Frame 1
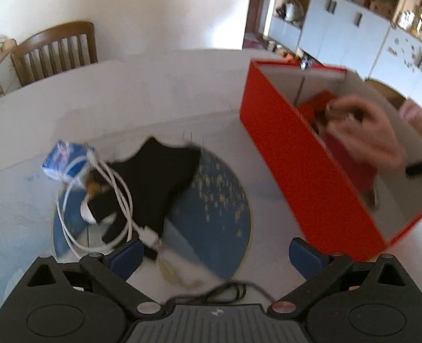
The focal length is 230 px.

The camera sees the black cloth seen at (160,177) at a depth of 0.272 meters.
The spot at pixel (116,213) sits 0.230 meters from the camera.
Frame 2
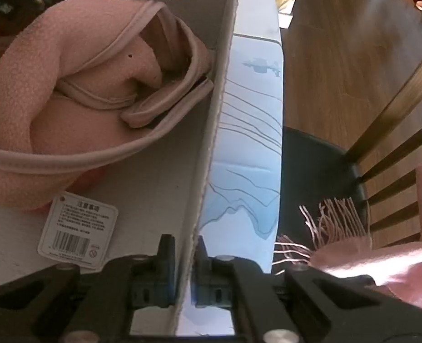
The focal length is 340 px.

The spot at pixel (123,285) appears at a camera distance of 0.076 meters.
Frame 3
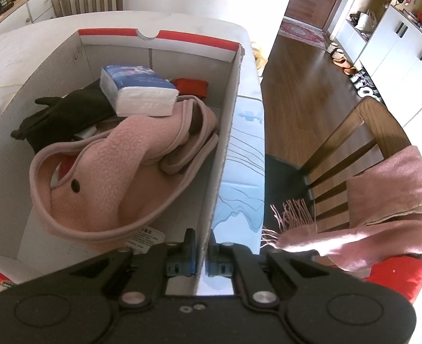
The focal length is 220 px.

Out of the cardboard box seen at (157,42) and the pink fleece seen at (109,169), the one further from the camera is the cardboard box.
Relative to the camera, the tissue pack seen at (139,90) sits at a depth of 0.156 meters.
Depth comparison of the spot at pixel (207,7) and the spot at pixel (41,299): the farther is the spot at pixel (207,7).
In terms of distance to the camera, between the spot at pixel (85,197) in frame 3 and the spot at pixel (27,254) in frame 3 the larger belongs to the spot at pixel (27,254) in frame 3.
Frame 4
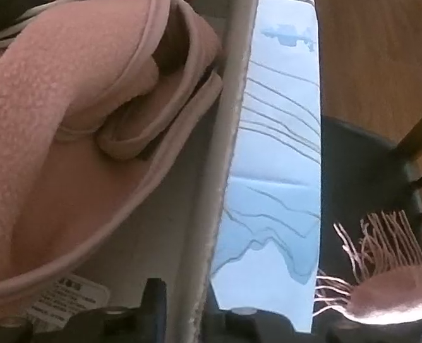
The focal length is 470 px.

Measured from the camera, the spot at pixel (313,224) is 0.253 meters away.
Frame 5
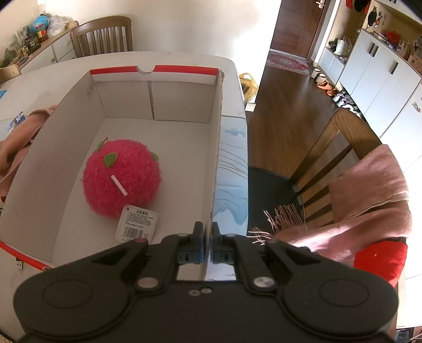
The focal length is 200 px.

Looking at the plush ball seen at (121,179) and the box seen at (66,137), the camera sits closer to the plush ball.
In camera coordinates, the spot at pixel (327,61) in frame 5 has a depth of 1.967 meters.
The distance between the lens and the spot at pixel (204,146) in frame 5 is 0.305 meters.
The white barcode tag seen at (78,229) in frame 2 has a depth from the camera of 0.214 meters.
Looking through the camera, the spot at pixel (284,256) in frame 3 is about 0.081 meters away.
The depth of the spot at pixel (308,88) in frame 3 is 1.587 meters.
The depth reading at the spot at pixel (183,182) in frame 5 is 0.269 meters.
